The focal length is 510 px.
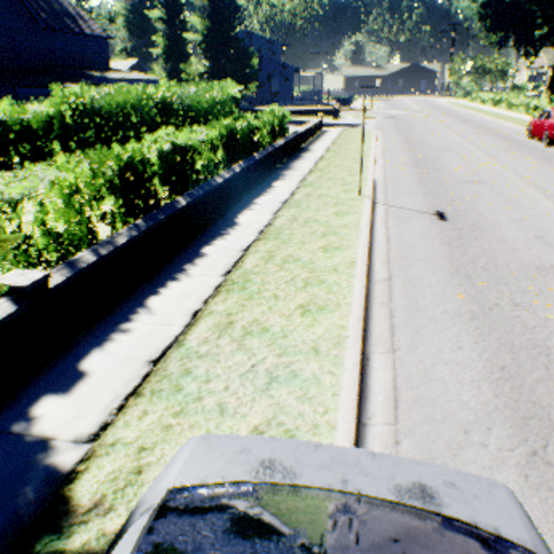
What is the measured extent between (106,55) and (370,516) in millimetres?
49657

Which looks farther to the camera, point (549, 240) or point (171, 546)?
point (549, 240)

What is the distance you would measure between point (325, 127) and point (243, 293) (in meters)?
30.7

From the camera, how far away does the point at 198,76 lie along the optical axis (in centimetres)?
4521

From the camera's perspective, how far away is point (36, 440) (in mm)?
4243

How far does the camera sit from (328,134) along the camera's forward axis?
1189 inches

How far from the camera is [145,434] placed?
4318mm

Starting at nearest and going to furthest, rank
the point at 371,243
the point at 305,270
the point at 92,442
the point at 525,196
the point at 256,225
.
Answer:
1. the point at 92,442
2. the point at 305,270
3. the point at 371,243
4. the point at 256,225
5. the point at 525,196

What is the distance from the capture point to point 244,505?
192cm

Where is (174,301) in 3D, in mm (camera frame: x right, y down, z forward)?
(-1426, 328, 7025)

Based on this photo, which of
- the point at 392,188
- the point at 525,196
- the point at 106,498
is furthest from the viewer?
the point at 392,188

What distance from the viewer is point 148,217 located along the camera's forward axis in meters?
8.41

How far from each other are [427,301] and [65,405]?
489 centimetres

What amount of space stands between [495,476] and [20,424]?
157 inches

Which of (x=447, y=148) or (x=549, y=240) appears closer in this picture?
(x=549, y=240)

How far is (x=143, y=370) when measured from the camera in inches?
209

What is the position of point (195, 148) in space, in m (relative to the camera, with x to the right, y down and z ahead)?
(-1.96, -3.04, 12.10)

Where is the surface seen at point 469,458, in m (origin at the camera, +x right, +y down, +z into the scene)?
(1.56, 1.47, 4.23)

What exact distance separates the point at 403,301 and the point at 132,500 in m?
4.77

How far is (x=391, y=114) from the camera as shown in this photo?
48.7 m

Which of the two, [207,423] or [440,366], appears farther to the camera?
[440,366]

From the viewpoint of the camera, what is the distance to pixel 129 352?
5668 mm

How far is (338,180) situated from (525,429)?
11875 millimetres
